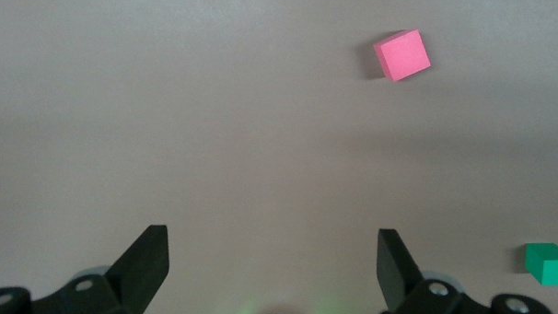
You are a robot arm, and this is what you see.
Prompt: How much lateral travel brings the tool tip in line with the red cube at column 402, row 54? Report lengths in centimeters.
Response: right by 16.9 cm

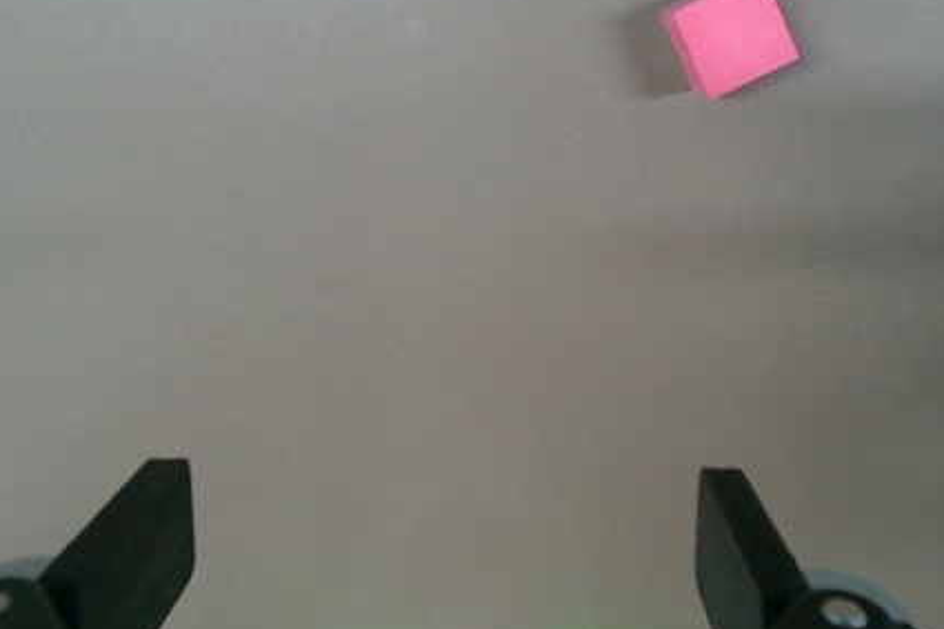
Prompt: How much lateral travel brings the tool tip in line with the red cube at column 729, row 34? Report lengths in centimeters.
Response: right by 15.0 cm

